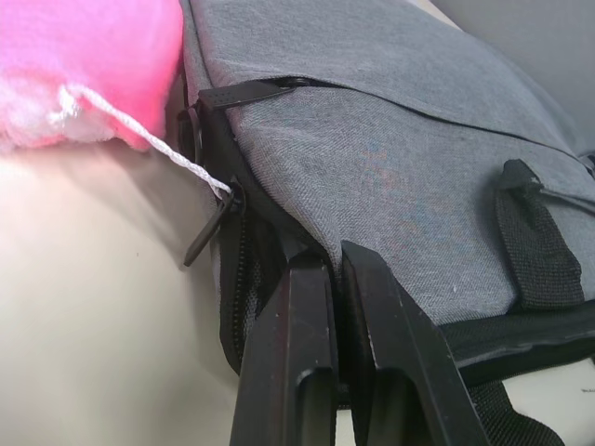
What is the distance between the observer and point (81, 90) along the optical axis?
0.359ft

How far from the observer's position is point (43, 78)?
0.347 ft

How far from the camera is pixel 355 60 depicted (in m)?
0.169

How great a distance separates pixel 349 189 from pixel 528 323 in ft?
0.300

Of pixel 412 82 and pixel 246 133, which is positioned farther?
pixel 412 82

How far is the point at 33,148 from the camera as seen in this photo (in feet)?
0.401

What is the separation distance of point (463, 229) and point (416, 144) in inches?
1.62

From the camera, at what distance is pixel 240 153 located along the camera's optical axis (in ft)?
0.367

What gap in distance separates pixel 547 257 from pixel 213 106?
151mm

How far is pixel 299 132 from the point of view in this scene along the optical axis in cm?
12.1

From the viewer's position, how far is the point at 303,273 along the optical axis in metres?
0.077

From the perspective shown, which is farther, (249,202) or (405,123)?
(405,123)

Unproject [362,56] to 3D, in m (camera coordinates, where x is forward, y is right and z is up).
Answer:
(0.174, 0.031, 0.080)

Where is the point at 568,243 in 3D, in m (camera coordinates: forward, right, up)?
(0.187, 0.140, -0.011)

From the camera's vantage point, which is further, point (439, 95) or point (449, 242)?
point (439, 95)

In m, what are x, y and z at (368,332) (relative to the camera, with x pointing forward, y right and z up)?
(0.062, 0.012, -0.018)

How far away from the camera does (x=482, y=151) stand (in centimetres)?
18.4

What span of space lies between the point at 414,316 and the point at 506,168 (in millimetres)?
150

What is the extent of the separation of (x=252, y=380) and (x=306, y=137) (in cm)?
8.3

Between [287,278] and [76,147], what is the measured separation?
4.07 inches

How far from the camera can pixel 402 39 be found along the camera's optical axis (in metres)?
0.208
